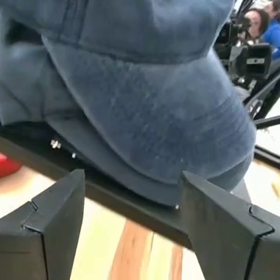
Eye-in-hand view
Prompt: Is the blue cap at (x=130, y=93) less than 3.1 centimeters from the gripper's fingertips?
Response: no

